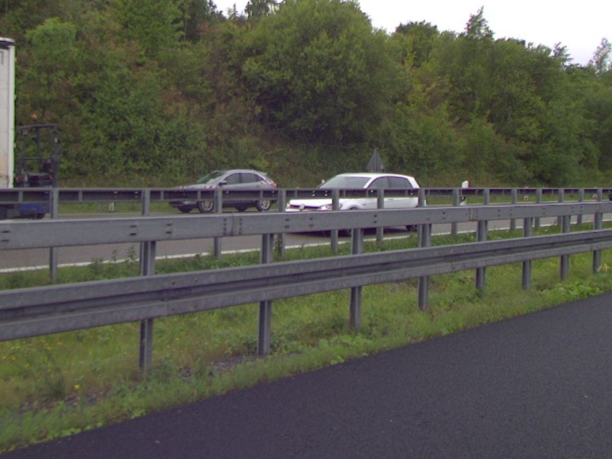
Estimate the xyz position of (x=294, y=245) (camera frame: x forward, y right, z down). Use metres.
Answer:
(12.10, -0.22, 0.27)

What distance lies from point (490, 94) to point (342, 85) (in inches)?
1003

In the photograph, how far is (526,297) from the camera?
29.8 ft

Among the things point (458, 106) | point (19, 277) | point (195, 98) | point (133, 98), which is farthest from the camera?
point (458, 106)

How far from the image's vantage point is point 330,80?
38.4m

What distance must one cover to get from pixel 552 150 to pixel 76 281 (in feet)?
186

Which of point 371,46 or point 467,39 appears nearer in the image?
point 371,46

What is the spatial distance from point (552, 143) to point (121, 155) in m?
39.7

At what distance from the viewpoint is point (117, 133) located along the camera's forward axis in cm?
3105

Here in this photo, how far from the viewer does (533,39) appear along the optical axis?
61805mm

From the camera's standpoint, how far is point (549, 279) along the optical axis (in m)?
10.8

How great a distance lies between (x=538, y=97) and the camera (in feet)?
191

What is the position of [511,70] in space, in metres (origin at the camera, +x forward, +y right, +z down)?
(61.49, 18.20, -13.77)

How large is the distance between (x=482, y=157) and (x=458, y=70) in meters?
11.8

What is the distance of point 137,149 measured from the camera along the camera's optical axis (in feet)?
103

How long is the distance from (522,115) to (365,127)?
2033 centimetres

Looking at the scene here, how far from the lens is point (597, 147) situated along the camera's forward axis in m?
68.1

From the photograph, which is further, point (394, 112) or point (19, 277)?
point (394, 112)

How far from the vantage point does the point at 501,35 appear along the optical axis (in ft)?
202

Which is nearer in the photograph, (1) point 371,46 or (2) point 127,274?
(2) point 127,274

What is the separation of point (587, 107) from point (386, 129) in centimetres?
3127

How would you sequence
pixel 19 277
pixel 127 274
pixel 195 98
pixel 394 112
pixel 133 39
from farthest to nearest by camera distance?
pixel 394 112
pixel 195 98
pixel 133 39
pixel 127 274
pixel 19 277

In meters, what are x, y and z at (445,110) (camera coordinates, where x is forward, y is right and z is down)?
(53.87, 10.87, -9.11)
